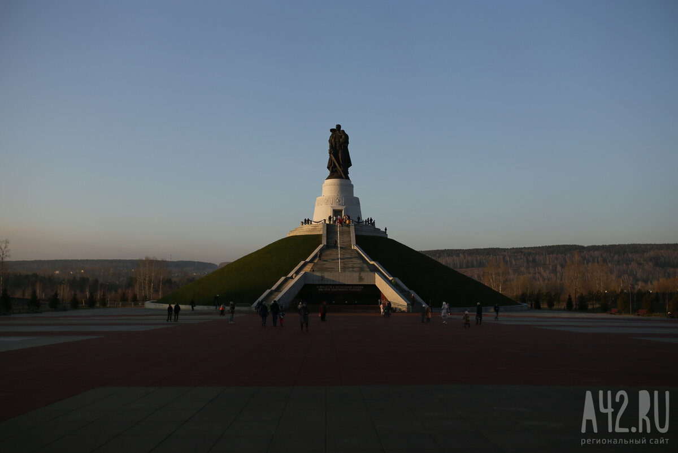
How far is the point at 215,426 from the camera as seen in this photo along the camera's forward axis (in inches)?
333

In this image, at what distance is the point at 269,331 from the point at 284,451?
20.3 metres

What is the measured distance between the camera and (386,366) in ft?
47.9

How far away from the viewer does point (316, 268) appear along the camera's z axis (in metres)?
56.9

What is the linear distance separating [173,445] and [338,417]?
2.75 meters

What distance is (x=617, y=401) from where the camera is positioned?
10.3 metres

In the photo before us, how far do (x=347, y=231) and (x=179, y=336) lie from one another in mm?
45198

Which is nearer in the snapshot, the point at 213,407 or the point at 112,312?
the point at 213,407

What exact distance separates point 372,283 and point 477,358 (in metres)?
38.1

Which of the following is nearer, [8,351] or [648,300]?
[8,351]

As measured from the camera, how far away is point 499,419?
28.9ft

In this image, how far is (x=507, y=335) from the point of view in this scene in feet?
80.8

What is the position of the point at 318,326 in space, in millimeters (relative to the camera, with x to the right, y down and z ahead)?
(-1136, 5662, 30219)

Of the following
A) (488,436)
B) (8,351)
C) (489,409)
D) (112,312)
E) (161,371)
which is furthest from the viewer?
(112,312)

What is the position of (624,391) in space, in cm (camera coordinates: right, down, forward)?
(597, 345, 1119)

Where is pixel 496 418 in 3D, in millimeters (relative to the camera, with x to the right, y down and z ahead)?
(2630, 3190, 8891)

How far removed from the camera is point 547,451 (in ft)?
23.5

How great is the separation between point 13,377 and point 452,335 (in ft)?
58.7

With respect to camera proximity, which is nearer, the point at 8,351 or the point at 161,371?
the point at 161,371

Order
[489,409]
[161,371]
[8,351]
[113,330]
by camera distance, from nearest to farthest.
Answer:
[489,409] < [161,371] < [8,351] < [113,330]

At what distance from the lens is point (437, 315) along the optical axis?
43.1 meters

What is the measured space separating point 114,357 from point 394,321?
2170cm

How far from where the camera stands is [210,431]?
821cm
